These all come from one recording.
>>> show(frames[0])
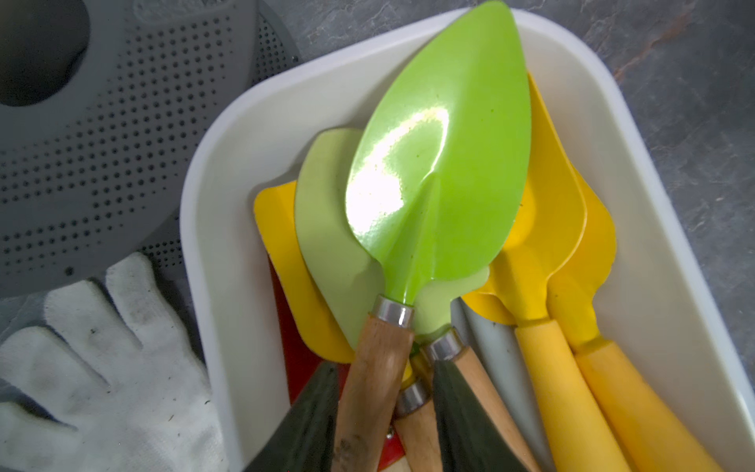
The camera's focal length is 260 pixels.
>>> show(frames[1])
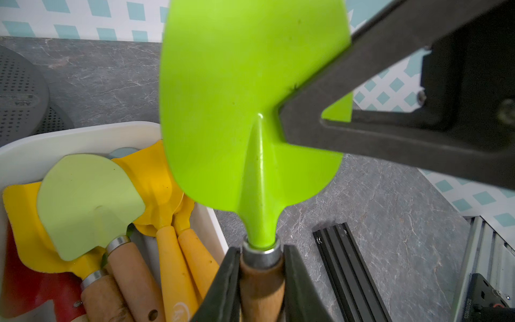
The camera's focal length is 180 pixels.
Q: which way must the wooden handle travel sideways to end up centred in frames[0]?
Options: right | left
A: left
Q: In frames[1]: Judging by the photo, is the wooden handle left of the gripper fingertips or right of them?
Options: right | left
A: left
